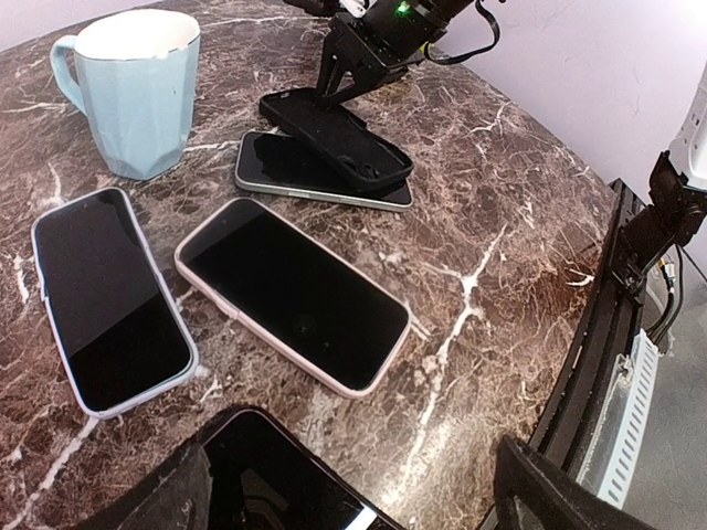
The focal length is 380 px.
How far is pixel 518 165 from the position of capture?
0.432 meters

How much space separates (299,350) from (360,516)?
0.329 feet

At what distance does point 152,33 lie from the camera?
203 mm

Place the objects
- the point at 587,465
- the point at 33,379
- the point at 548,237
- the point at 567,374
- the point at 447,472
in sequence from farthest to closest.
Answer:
the point at 548,237 → the point at 567,374 → the point at 587,465 → the point at 447,472 → the point at 33,379

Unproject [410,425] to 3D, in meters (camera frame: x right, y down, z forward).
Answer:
(0.041, 0.098, 0.218)

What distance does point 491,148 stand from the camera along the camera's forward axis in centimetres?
43.1

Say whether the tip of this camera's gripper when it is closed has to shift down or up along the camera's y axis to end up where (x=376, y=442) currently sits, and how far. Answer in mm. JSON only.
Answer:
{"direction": "down", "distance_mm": 49}

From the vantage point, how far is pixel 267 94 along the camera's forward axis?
360 millimetres

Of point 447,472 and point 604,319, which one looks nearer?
point 447,472

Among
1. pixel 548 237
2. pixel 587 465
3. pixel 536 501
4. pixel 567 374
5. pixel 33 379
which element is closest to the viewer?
pixel 536 501

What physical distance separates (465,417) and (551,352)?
111mm

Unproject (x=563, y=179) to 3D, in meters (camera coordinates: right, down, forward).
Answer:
(0.305, -0.121, 0.458)

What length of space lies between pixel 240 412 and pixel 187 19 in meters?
0.248

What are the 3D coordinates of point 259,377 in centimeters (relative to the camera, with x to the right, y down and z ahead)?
(-4.9, 6.4, 21.0)

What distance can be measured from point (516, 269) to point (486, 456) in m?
0.173

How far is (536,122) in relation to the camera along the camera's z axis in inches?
21.18

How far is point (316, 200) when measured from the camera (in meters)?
0.296

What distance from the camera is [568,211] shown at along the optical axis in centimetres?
41.4

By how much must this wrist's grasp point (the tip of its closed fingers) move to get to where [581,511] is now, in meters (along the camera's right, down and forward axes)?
(0.043, -0.007, -0.040)

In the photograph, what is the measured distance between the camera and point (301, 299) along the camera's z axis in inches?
9.12

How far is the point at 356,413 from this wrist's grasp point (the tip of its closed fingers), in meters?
0.126

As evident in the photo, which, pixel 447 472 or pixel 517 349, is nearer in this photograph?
pixel 447 472

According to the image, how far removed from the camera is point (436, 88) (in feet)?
1.577

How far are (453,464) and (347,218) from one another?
19.5 cm

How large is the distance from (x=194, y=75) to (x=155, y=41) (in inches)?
1.68

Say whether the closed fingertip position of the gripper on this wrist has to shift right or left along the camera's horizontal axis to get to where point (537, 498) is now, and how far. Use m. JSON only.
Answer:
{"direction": "right", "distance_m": 0.040}

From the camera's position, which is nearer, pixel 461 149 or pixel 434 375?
pixel 434 375
